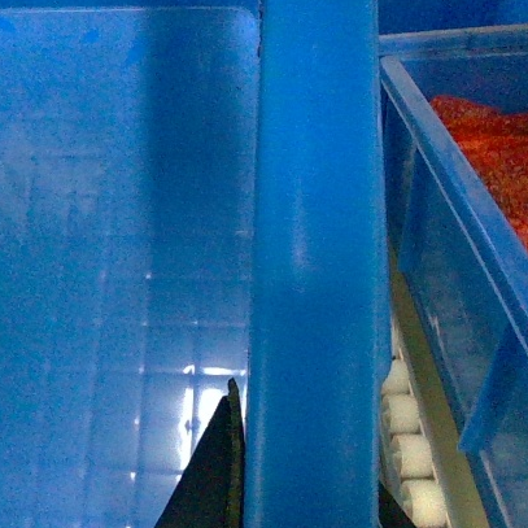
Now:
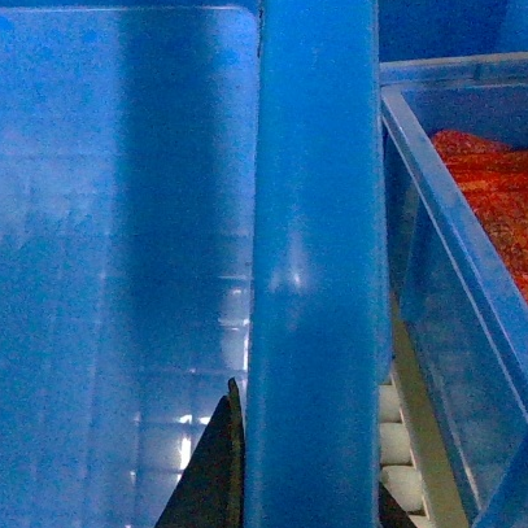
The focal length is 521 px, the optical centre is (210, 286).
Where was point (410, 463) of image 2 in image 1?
[413, 433]
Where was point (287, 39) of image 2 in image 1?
moved
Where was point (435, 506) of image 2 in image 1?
[438, 473]
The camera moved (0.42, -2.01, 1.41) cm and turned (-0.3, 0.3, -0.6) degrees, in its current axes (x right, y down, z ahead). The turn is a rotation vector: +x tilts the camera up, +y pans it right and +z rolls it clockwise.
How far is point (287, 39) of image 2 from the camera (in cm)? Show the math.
Match in image 1: it moved, so can't triangulate
Depth by eye: about 7.3 cm
